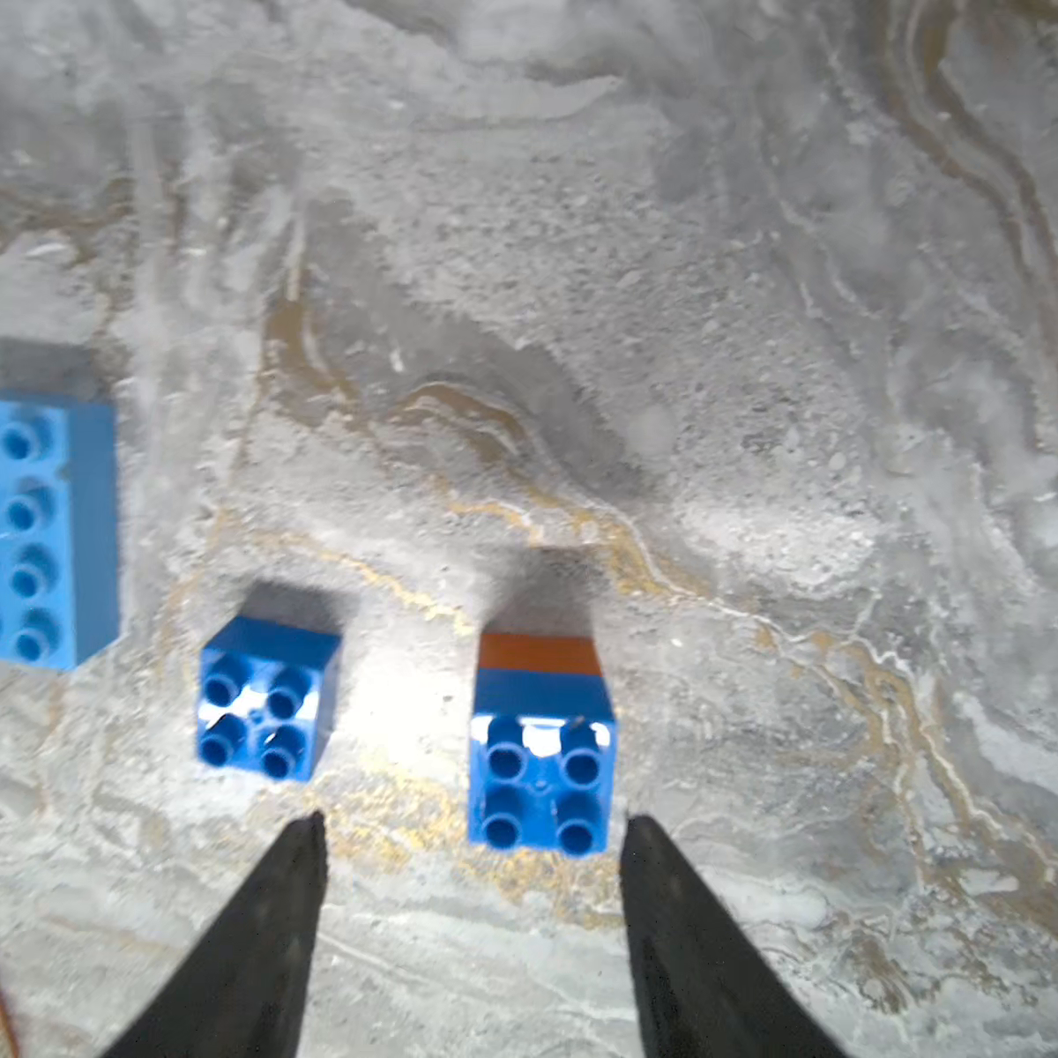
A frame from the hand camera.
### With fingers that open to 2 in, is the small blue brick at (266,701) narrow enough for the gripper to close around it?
Yes

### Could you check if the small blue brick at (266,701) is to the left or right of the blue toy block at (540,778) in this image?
Left

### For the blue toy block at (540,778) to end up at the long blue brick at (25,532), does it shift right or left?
Left

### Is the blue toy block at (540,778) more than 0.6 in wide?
Yes

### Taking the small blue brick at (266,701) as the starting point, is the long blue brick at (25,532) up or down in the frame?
Up

